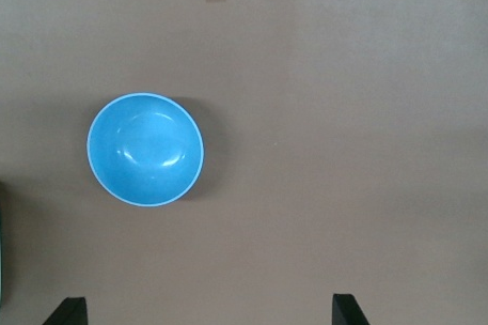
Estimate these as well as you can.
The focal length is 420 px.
Q: Measure the sideways offset of the blue bowl at pixel <145, 146> from the jaws. Give it in inches.
A: left by 4.2 in
Q: Is it an upward or downward move in the gripper's image to point at the blue bowl at pixel <145, 146>?
A: up
Q: How far is it, along the gripper's heading, from the fingertips to the blue bowl at pixel <145, 146>? Give it in inches.
A: 14.3 in
